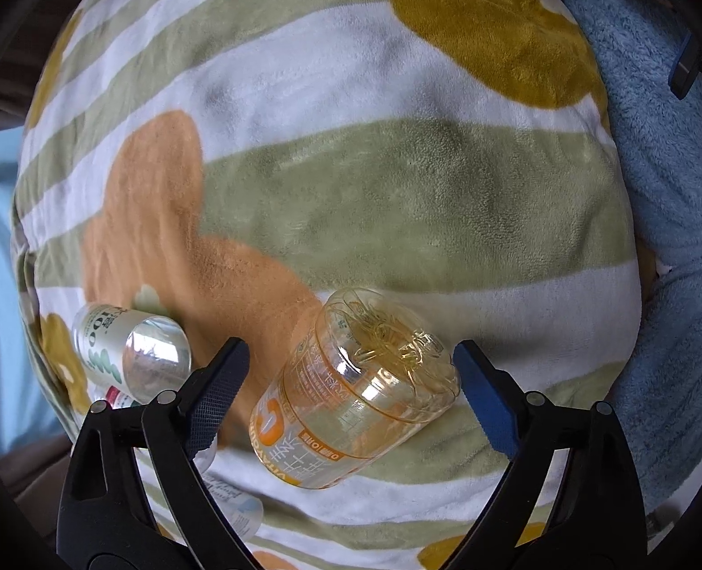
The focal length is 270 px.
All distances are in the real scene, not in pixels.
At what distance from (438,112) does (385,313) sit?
0.279ft

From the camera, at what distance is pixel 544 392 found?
0.382ft

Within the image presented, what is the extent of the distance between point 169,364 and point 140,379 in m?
0.03

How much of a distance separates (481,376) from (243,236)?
4.83 inches

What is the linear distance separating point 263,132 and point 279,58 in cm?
4.1

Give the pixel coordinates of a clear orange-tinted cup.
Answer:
[353, 396]

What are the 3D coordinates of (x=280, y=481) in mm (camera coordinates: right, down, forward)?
(-56, 159, 174)

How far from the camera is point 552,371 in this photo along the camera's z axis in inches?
4.42

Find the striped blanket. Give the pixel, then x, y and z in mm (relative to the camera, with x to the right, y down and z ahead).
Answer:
[397, 204], at (18, -31, 103)

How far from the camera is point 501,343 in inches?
4.38

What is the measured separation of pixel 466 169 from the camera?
0.10 meters

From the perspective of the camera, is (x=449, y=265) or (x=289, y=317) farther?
(x=289, y=317)

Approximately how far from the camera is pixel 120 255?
16.0 cm

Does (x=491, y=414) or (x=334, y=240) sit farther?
(x=334, y=240)

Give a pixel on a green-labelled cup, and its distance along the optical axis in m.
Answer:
[130, 351], 0.119 m

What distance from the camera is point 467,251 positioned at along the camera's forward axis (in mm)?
102

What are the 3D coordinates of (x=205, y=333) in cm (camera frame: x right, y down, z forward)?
(-9.1, 3.1, 15.3)

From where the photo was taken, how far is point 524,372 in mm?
113

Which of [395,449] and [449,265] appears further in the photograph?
[395,449]

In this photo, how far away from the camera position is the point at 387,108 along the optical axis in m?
0.09
